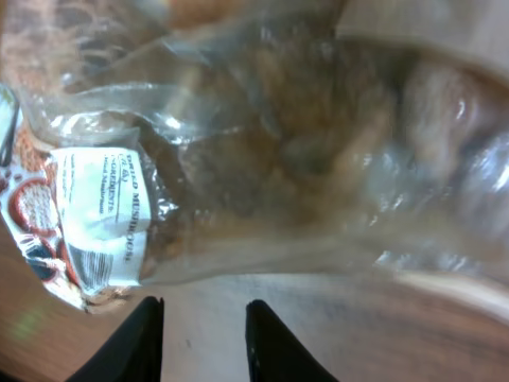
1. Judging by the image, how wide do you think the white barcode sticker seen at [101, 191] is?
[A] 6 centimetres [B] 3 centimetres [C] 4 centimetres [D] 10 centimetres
[B] 3 centimetres
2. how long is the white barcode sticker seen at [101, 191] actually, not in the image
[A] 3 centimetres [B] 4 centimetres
[B] 4 centimetres
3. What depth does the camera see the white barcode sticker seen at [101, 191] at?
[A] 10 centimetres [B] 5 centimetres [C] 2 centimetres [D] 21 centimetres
[A] 10 centimetres
